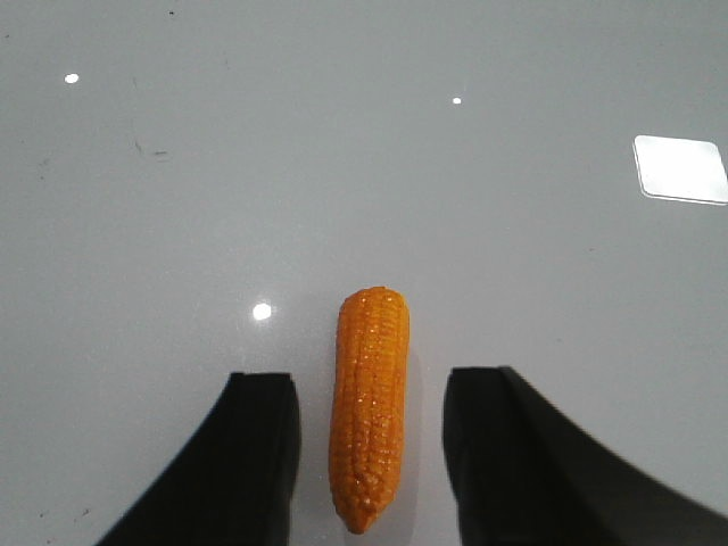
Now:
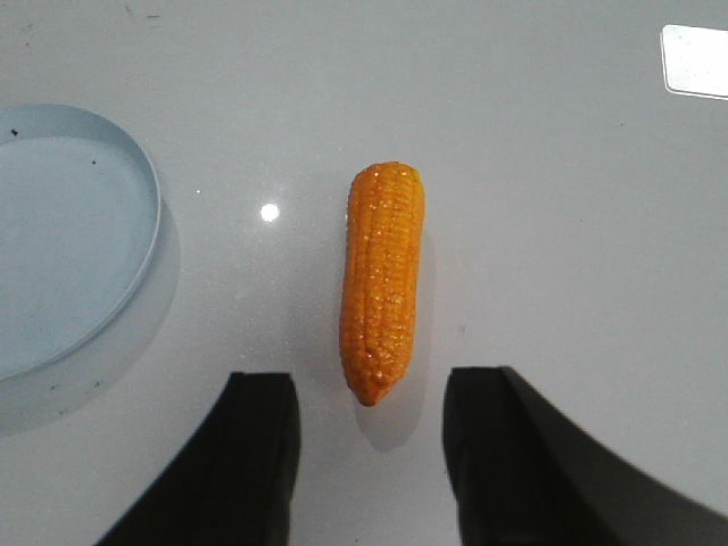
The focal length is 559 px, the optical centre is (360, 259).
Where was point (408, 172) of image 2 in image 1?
[394, 297]
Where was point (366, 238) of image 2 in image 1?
[354, 361]
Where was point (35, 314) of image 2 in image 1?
[30, 440]
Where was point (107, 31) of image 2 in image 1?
[118, 166]
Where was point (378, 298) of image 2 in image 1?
[366, 422]
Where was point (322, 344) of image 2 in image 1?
[311, 467]
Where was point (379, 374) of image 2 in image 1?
[367, 501]
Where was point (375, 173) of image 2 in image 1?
[363, 299]
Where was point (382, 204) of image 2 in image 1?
[369, 328]
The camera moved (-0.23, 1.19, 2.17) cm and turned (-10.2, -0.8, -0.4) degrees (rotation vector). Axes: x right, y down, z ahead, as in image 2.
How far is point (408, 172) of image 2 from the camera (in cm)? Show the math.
Same point in image 1: (394, 297)
Lens distortion: small
Corrected for the turn = (394, 297) rotated by (10.2, 0.8, 0.4) degrees = (402, 197)
Shift in y = 197 - 172 = 25 px
Pixels from centre = 197 - 259 = -62 px
Depth = (focal length * move down - pixels from centre * move ahead) / shift = (559 * 1.19 - (-62) * 2.17) / 25 = (665.21 - (-134.54)) / 25 = 799.75 / 25 = 32.0 cm
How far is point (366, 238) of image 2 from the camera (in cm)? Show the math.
Same point in image 1: (354, 361)
Lens distortion: small
Corrected for the turn = (354, 361) rotated by (10.2, 0.8, 0.4) degrees = (362, 260)
Shift in y = 260 - 238 = 22 px
Pixels from centre = 260 - 259 = 1 px
Depth = (focal length * move down - pixels from centre * move ahead) / shift = (559 * 1.19 - 1 * 2.17) / 22 = (665.21 - 2.17) / 22 = 663.04 / 22 = 30.1 cm
